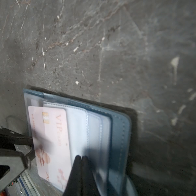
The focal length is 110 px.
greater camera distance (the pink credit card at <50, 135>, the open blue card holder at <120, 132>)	pink credit card
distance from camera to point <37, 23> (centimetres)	11.5
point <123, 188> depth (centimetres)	7.8
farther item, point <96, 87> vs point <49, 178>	point <49, 178>
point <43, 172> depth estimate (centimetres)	12.7
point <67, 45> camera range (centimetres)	9.5
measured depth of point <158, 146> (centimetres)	6.7
